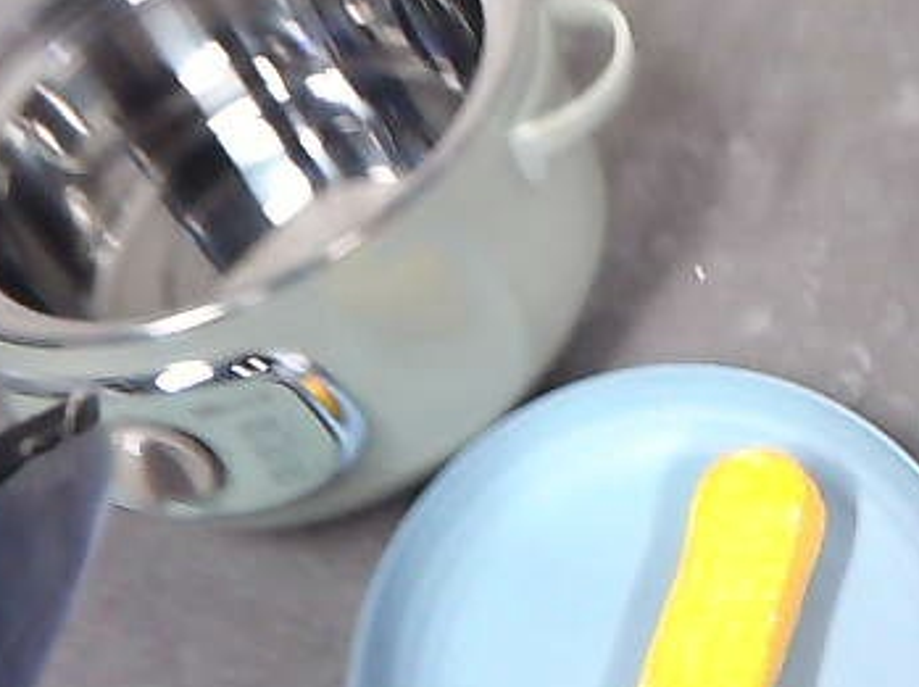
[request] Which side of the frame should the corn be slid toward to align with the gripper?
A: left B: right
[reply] A
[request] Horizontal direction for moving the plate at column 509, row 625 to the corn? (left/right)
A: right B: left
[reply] A
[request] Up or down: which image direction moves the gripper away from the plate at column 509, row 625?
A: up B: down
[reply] A
